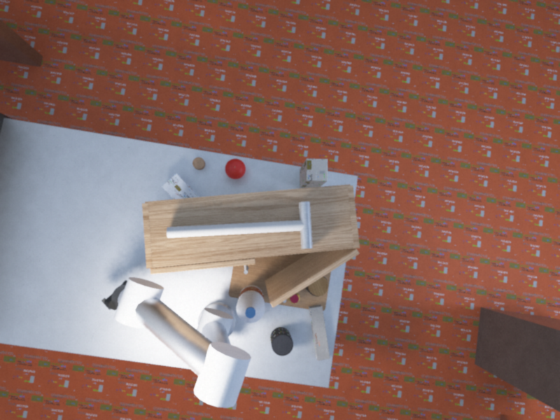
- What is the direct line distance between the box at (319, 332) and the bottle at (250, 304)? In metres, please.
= 0.37
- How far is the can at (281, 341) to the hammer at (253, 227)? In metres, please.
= 0.57
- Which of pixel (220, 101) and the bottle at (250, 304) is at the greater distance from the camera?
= pixel (220, 101)
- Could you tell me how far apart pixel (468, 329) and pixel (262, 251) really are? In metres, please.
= 1.72
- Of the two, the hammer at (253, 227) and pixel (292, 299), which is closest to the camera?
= hammer at (253, 227)
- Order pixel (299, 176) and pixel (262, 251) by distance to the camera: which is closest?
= pixel (262, 251)
